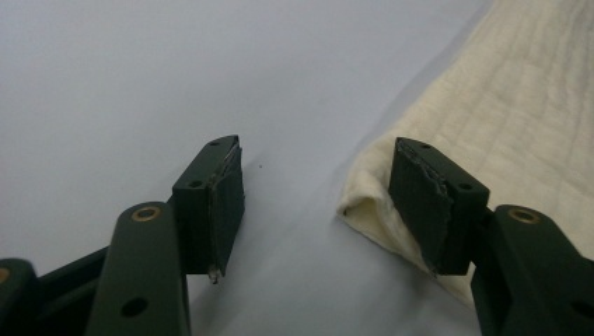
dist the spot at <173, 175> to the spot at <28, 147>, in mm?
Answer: about 56 mm
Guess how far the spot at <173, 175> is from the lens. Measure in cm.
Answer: about 11.0 cm
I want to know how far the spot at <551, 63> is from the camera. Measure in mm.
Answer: about 150 mm
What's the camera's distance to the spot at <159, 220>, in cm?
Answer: about 6.6 cm
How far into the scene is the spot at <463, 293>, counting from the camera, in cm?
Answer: about 9.3 cm
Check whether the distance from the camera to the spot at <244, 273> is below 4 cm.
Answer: no
